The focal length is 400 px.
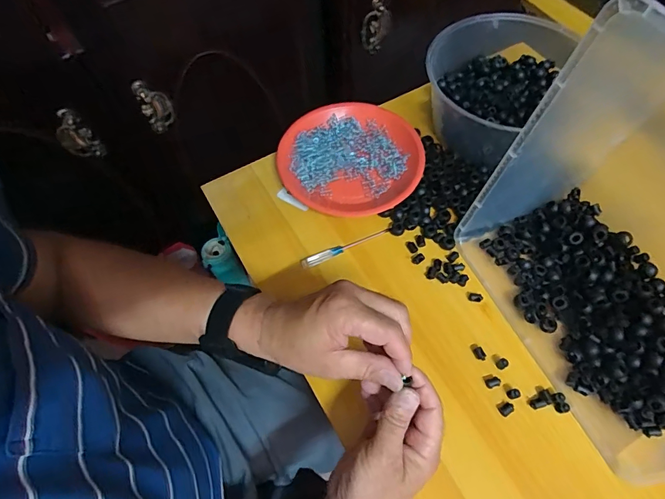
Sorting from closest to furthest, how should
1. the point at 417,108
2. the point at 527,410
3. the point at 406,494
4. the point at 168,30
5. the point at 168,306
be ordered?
the point at 406,494 < the point at 168,306 < the point at 527,410 < the point at 168,30 < the point at 417,108

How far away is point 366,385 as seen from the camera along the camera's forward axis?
36.1cm

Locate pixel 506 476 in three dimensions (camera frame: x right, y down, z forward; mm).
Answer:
(170, 222, 392)

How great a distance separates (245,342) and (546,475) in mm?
314

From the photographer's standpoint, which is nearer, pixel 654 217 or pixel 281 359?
pixel 281 359

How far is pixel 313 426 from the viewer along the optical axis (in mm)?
501

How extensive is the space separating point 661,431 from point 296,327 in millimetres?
368

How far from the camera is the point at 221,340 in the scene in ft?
1.178

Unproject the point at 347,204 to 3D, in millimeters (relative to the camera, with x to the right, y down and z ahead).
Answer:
(20, -61, 541)

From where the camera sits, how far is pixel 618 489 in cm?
37.3

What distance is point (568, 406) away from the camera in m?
0.403

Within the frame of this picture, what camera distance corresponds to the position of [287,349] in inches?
12.93

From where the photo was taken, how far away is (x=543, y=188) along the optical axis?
46.5 centimetres

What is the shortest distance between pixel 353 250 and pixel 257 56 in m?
0.393

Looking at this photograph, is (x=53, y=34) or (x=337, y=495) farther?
(x=53, y=34)

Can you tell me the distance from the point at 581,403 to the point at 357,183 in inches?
14.20

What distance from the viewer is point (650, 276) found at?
42.3cm

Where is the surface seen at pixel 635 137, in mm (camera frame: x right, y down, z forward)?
(351, -130, 461)

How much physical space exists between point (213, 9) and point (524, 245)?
0.510 metres

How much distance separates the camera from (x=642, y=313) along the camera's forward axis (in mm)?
409

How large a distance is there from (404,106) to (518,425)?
470 millimetres

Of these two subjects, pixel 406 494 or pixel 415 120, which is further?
pixel 415 120

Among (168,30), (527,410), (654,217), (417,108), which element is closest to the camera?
(527,410)
